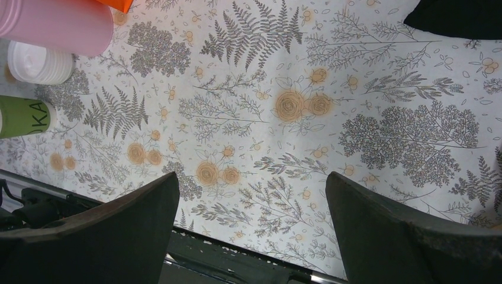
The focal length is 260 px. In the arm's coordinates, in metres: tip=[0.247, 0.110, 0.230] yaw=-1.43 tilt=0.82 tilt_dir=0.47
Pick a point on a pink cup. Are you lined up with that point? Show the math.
Pink cup: at (67, 26)
Spot straight below the gripper: (307, 140)
Offset right in the picture ≈ -0.349 m
Offset up in the picture ≈ 0.175 m
Picture right, in the arm's axes = (cos(yaw), sin(yaw)) = (cos(-1.43), sin(-1.43)) = (0.140, -0.990)
Picture up, in the arm's axes = (-sin(yaw), cos(yaw)) = (0.990, 0.140)
Move = offset right × picture right + offset up × picture up = -0.349 × (0.140, -0.990) + 0.175 × (0.990, 0.140) = (0.124, 0.370) m
New position = tip + move = (0.247, 0.110) + (0.124, 0.370) = (0.371, 0.480) m
Length of the move = √(0.124² + 0.370²) = 0.390 m
Lined up (within 0.02 m)? 0.390 ≥ 0.02, so no
